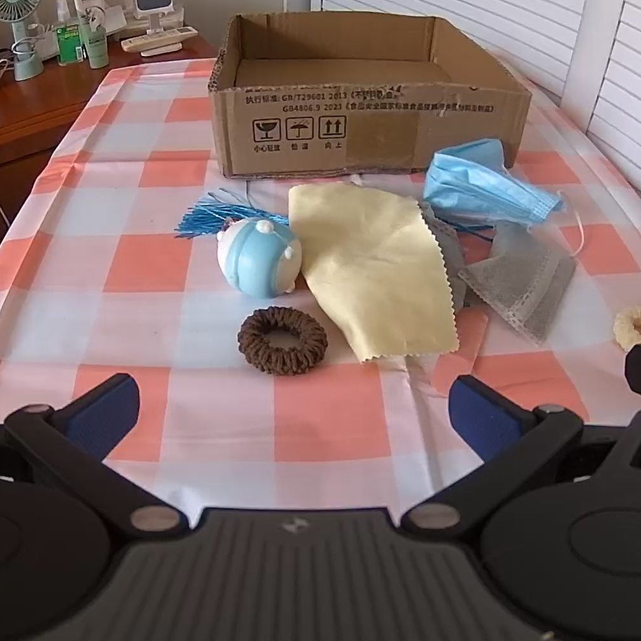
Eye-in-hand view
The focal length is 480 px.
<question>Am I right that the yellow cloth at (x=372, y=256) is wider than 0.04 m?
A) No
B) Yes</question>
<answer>B) Yes</answer>
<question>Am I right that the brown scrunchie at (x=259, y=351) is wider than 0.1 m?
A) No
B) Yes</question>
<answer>A) No</answer>
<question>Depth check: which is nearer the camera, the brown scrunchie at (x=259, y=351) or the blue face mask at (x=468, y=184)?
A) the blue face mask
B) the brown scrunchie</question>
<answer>B) the brown scrunchie</answer>
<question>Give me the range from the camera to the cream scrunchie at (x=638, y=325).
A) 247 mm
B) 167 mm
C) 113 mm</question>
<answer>A) 247 mm</answer>
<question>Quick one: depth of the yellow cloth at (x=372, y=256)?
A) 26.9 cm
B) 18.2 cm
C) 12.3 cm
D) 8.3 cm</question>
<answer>A) 26.9 cm</answer>
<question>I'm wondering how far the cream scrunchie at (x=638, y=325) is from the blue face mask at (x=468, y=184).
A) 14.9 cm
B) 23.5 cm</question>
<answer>A) 14.9 cm</answer>
